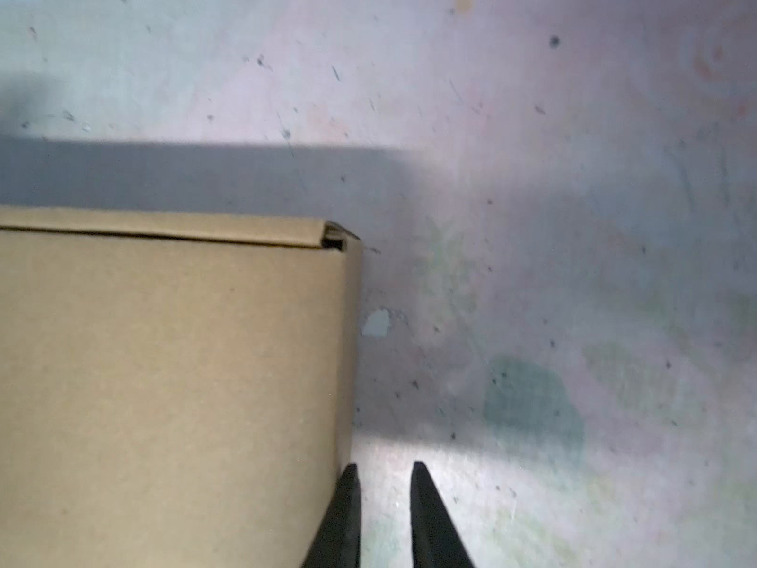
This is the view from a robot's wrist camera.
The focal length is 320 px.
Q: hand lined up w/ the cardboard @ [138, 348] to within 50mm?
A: No.
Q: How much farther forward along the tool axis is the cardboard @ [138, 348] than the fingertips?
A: Roughly 1.7cm.
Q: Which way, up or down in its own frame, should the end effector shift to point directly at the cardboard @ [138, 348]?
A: Up.
